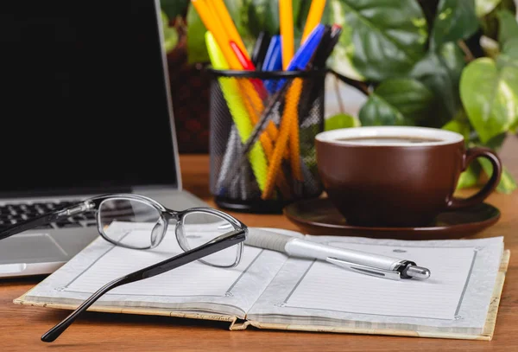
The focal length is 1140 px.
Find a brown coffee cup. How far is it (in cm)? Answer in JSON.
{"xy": [396, 173], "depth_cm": 75.7}
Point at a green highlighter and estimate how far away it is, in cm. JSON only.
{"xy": [236, 111], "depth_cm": 85.9}
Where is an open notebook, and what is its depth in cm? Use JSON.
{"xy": [297, 289], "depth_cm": 64.1}
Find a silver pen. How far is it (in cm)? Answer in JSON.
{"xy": [337, 256], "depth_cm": 67.4}
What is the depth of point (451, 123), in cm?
97.0
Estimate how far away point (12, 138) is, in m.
0.905
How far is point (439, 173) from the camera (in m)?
0.763
